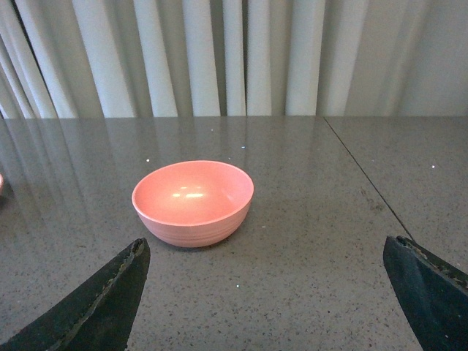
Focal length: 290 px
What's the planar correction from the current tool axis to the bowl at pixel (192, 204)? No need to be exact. 6 centimeters left, 15 centimeters down
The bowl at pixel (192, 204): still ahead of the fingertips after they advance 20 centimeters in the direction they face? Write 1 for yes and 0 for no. 1
